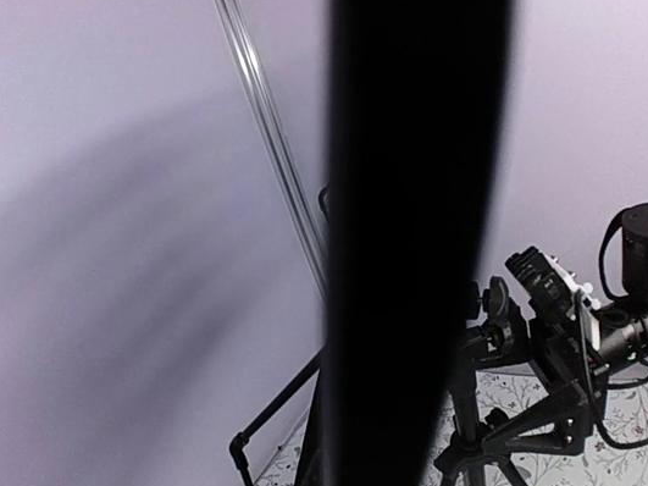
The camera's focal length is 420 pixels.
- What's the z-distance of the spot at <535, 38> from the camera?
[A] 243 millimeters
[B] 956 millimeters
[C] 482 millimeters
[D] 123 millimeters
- [C]
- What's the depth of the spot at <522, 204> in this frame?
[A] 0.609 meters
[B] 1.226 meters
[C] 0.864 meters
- [A]
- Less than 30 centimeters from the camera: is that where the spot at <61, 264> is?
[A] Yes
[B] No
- [B]
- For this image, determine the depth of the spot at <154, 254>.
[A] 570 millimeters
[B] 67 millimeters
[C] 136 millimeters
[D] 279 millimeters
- [A]
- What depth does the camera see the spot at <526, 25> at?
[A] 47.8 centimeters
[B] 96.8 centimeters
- [A]
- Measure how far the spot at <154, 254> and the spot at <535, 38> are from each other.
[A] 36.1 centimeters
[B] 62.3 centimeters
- [B]
